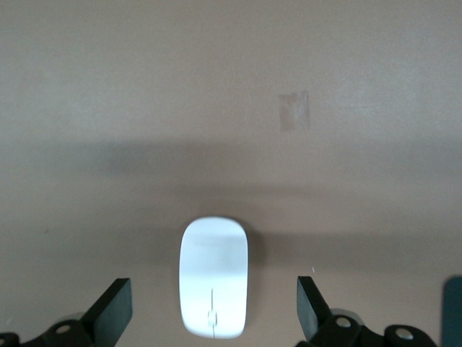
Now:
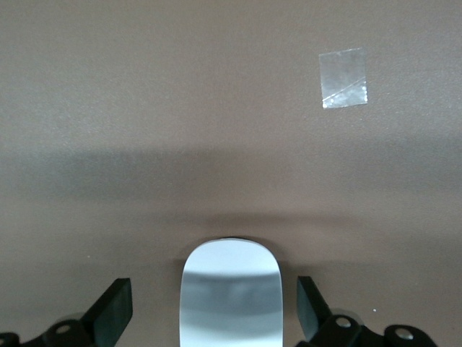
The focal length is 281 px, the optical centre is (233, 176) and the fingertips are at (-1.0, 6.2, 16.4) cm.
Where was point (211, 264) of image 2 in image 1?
[203, 233]
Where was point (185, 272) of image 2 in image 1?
[183, 238]
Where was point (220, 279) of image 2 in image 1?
[207, 243]
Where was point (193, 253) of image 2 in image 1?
[189, 226]
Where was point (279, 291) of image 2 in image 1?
[245, 251]
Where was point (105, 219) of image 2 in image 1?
[124, 195]
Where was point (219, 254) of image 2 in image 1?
[208, 227]
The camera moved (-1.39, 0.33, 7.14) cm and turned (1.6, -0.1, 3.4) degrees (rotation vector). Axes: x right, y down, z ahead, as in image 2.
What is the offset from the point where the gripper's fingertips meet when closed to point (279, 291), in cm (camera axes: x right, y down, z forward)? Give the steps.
In image 1: (245, 251)
Lens distortion: small
Without the rotation = (245, 251) rotated by (-1.6, 0.1, -3.4) degrees = (250, 259)
Disparity in y = 259 − 291 = -32 px
Pixels from centre = 259 − 176 = 83 px
Depth = (focal length × move down − pixels from centre × move ahead) / disparity = (281 × 0.33 − 83 × 7.14) / (-32) = (92.73 − 592.62) / (-32) = -499.89 / (-32) = 15.6 cm
Right of the camera = (x − centre x) × depth / focal length = (279 − 233) × 15.6 / 281 = 2.6 cm
Down from the camera = (y − centre y) × depth / focal length = (291 − 176) × 15.6 / 281 = 6.4 cm
Offset = (right, down, depth) − fingertips = (2.6, 6.4, 15.6) − (-1.0, 6.2, 16.4) = (3.6, 0.2, -0.8) cm
Would the fingertips close on that exact spot? maybe
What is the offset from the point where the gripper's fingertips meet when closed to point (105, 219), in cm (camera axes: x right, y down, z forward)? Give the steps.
In image 1: (124, 195)
Lens distortion: small
Without the rotation = (124, 195) rotated by (-1.6, 0.1, -3.4) degrees = (126, 209)
Disparity in x = 126 − 105 = 21 px
Pixels from centre = 126 − 233 = -107 px
Depth = (focal length × move right − pixels from centre × move ahead) / disparity = (281 × (-1.39) − (-107) × 7.14) / 21 = (-390.59 − (-763.98)) / 21 = 373.39 / 21 = 17.8 cm
Right of the camera = (x − centre x) × depth / focal length = (105 − 233) × 17.8 / 281 = -8.1 cm
Down from the camera = (y − centre y) × depth / focal length = (219 − 176) × 17.8 / 281 = 2.7 cm
Offset = (right, down, depth) − fingertips = (-8.1, 2.7, 17.8) − (-1.0, 6.2, 16.4) = (-7.1, -3.5, 1.4) cm
Would the fingertips close on that exact spot? no
